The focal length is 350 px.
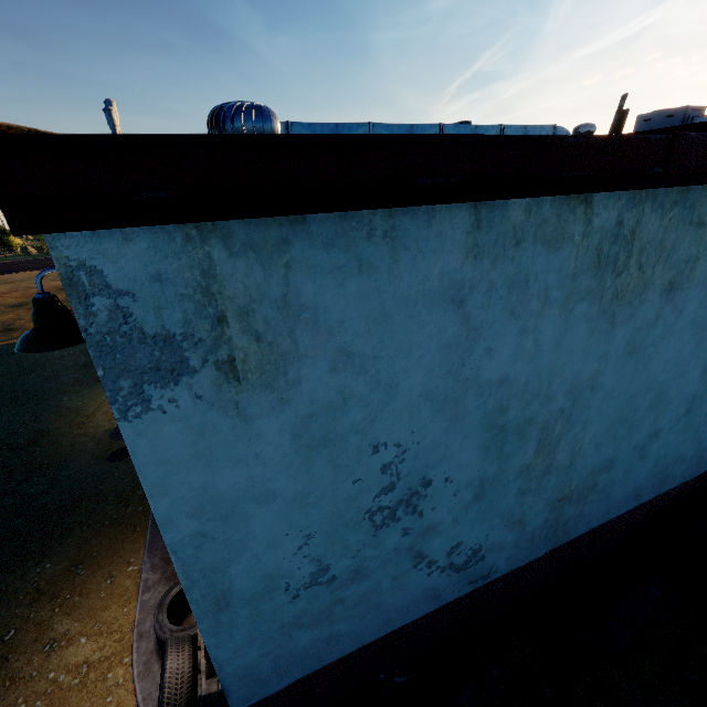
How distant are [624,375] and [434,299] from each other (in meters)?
1.99

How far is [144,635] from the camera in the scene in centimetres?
366

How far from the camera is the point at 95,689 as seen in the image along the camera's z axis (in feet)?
10.9

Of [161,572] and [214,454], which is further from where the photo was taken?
[161,572]

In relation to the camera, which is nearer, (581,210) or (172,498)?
(172,498)

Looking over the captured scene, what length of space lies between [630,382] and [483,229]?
208 cm

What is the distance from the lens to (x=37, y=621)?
3.95 metres

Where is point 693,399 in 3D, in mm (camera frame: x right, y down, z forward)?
(3243, 438, 3375)

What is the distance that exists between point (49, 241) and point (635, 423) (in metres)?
4.12

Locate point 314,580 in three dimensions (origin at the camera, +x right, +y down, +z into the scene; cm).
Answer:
(-25, 145, 226)

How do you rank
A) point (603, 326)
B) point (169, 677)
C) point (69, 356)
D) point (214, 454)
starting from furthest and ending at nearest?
point (69, 356) → point (169, 677) → point (603, 326) → point (214, 454)

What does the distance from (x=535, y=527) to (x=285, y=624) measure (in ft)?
7.27

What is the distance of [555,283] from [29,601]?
6.37 metres

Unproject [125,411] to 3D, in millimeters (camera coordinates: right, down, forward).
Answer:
(-925, 235, 1434)

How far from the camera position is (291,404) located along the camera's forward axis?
172cm

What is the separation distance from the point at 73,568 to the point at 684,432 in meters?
7.25

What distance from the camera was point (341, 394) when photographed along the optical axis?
71.2 inches

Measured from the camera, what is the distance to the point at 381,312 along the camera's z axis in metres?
1.72

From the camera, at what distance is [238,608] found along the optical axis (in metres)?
2.09

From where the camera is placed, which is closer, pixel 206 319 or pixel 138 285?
pixel 138 285

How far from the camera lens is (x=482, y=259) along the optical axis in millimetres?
1828

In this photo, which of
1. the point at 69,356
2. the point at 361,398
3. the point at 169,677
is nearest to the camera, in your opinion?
the point at 361,398

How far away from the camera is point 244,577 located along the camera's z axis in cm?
202
